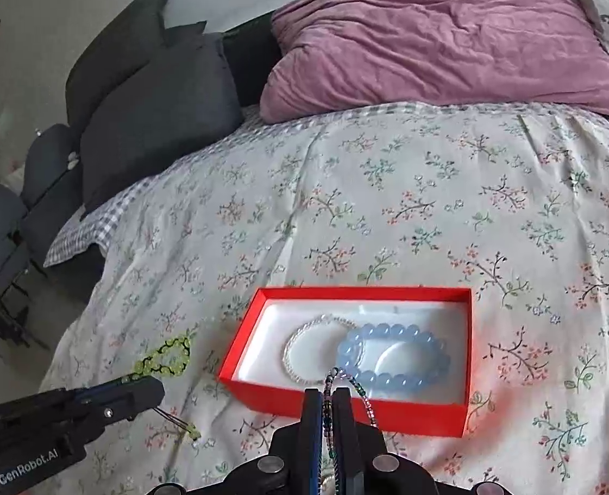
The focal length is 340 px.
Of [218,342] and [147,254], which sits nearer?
[218,342]

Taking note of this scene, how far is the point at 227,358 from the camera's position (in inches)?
9.58

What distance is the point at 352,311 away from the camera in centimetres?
25.9

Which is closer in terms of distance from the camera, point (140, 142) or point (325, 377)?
point (325, 377)

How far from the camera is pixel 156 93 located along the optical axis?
2.683 feet

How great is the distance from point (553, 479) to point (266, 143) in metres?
0.61

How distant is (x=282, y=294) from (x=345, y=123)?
0.36 meters

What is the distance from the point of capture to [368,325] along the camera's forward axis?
0.24m

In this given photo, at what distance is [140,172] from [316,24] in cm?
61.8

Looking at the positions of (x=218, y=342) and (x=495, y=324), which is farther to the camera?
(x=218, y=342)

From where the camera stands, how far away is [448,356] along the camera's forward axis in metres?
0.20

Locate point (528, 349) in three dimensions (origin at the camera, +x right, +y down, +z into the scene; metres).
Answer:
(0.176, 0.073, 0.211)

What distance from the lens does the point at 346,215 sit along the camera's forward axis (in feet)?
1.31

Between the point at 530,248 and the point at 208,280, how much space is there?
370mm

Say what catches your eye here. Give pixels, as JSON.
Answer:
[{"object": "purple pillow", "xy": [446, 33]}, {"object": "thin multicoloured bead strand", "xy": [368, 407]}]

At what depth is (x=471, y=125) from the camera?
0.41 metres

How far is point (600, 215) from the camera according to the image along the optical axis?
264 millimetres

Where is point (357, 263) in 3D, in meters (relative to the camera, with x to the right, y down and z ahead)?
(0.054, 0.016, 0.342)
